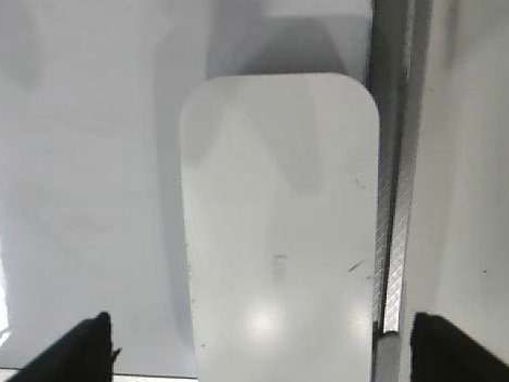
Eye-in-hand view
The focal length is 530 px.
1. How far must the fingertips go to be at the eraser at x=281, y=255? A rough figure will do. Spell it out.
six centimetres
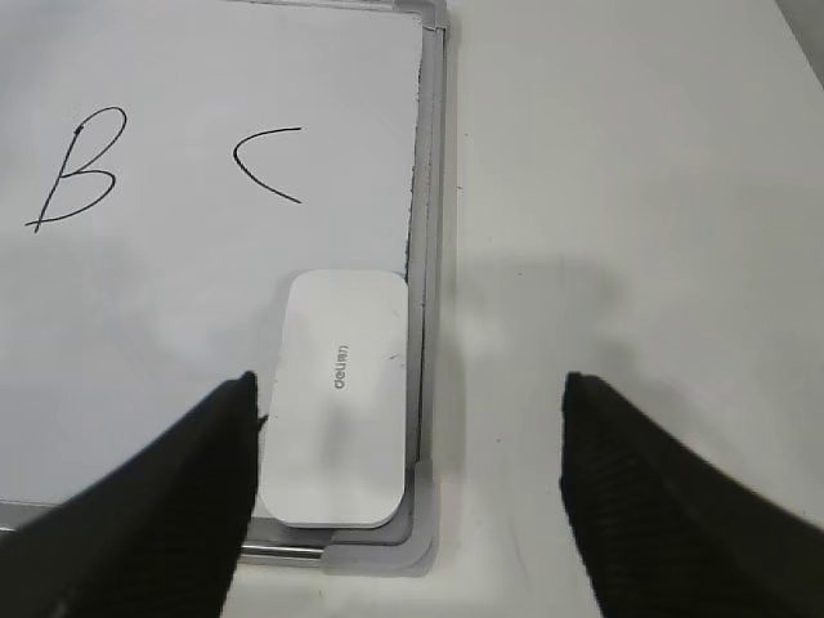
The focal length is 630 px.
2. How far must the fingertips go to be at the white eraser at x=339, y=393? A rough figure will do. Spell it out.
fifteen centimetres
